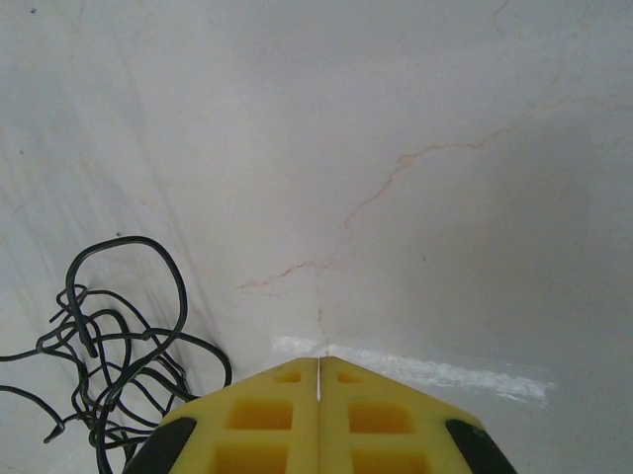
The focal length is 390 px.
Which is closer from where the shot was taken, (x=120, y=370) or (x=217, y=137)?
(x=217, y=137)

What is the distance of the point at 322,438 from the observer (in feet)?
0.197

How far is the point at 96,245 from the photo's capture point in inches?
7.67

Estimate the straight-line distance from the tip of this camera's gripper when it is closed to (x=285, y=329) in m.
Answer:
0.059

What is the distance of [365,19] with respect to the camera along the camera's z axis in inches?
4.63

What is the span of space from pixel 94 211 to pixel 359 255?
0.465ft

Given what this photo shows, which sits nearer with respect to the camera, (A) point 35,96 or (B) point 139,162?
(B) point 139,162

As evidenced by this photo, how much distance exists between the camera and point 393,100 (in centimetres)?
11.8

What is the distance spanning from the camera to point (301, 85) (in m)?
0.131

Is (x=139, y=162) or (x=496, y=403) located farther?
(x=139, y=162)

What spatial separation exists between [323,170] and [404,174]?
0.027 m

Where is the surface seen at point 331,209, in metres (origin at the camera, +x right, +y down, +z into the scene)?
(0.006, -0.009, 0.133)

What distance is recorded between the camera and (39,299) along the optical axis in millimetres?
233

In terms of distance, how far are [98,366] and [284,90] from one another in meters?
0.185

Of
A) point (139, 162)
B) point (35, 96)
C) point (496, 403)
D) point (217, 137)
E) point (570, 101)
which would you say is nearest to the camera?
point (570, 101)

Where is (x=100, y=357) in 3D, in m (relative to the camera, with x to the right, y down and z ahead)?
(-0.117, 0.066, 0.210)

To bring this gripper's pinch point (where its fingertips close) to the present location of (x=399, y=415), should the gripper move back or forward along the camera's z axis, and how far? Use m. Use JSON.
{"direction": "back", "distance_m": 0.024}

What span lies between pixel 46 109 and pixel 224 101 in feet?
0.382

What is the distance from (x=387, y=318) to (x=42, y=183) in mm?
200

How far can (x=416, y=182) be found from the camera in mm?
119

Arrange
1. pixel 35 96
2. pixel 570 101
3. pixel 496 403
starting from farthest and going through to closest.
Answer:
pixel 35 96 → pixel 496 403 → pixel 570 101

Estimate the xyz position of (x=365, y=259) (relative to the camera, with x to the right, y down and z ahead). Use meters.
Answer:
(0.017, 0.007, 0.131)

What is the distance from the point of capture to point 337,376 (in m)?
0.079

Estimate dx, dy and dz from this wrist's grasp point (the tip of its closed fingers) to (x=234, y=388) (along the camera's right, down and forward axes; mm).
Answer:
(-17, -5, -20)

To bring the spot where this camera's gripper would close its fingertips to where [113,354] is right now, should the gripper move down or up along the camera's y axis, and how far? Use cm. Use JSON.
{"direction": "down", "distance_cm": 2.9}

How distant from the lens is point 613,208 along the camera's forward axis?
0.097 m
